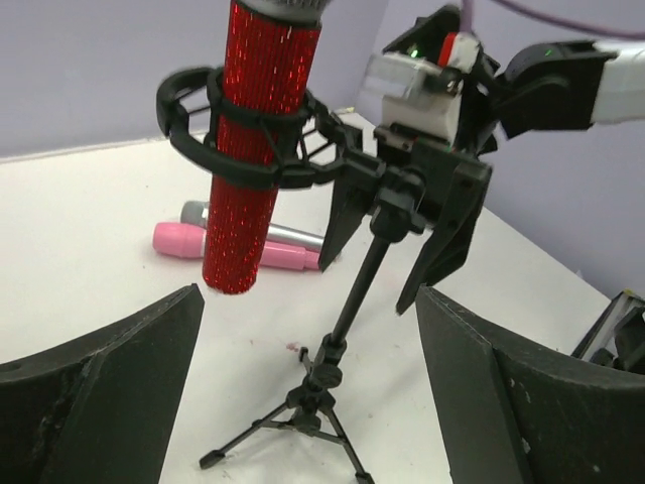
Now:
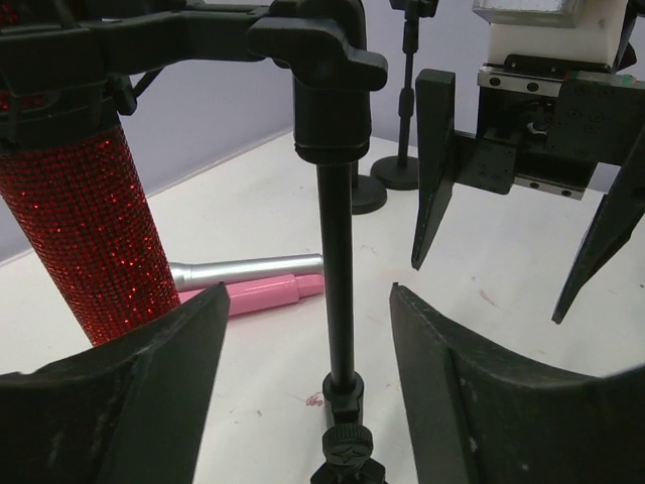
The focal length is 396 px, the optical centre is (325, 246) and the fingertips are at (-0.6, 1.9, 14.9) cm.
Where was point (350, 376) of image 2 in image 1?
[342, 339]
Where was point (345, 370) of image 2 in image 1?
[341, 334]
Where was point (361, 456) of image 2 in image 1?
[330, 386]
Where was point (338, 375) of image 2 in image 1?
[335, 335]
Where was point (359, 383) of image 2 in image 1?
[344, 345]
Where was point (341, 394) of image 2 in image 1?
[332, 347]
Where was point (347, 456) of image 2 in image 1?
[325, 382]
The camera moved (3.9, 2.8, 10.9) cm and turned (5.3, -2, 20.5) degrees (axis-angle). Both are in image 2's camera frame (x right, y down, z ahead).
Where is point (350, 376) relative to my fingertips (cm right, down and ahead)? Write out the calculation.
Match in image 1: (342, 339)
Lens distortion: small
With the camera's turn undone = (342, 339) rotated by (-5.3, 2, -20.5) degrees = (395, 363)
Parallax in x = 395 - 350 = 45 px
Pixels from centre = 395 - 325 = 70 px
Depth = (focal length · move right - pixels from centre · move ahead) / parallax = (396 · 3.9 - 70 · 10.9) / 45 = (1544.4 - 763) / 45 = 781.4 / 45 = 17.4 cm
Right of the camera = (x - centre x) · depth / focal length = (350 - 325) · 17.4 / 396 = 1.1 cm
Down from the camera = (y - centre y) · depth / focal length = (376 - 246) · 17.4 / 396 = 5.7 cm
Offset = (right, down, depth) - fingertips = (1.1, 5.7, 17.4) - (-0.6, 1.9, 14.9) = (1.7, 3.8, 2.5) cm
Would the fingertips close on that exact spot? no
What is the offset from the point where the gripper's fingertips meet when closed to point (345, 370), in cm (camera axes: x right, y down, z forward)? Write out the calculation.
Match in image 1: (341, 334)
Lens distortion: small
With the camera's turn undone = (341, 334) rotated by (-5.3, 2, -20.5) degrees = (392, 359)
Parallax in x = 392 - 345 = 47 px
Pixels from centre = 392 - 325 = 67 px
Depth = (focal length · move right - pixels from centre · move ahead) / parallax = (396 · 3.9 - 67 · 10.9) / 47 = (1544.4 - 730.3) / 47 = 814.1 / 47 = 17.3 cm
Right of the camera = (x - centre x) · depth / focal length = (345 - 325) · 17.3 / 396 = 0.9 cm
Down from the camera = (y - centre y) · depth / focal length = (370 - 246) · 17.3 / 396 = 5.4 cm
Offset = (right, down, depth) - fingertips = (0.9, 5.4, 17.3) - (-0.6, 1.9, 14.9) = (1.5, 3.5, 2.4) cm
Would the fingertips close on that exact spot? no
